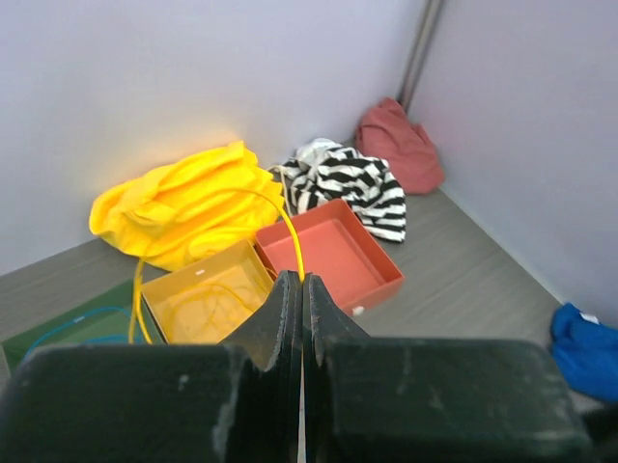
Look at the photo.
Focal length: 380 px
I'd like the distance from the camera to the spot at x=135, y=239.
Approximately 24.5 inches.
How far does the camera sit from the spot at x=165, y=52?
I'd estimate 20.4 inches.
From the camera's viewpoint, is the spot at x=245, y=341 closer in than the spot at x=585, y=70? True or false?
True.
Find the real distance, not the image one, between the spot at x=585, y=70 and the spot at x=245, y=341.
Estimated: 26.7 inches.
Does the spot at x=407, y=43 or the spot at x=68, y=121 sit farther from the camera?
The spot at x=407, y=43.
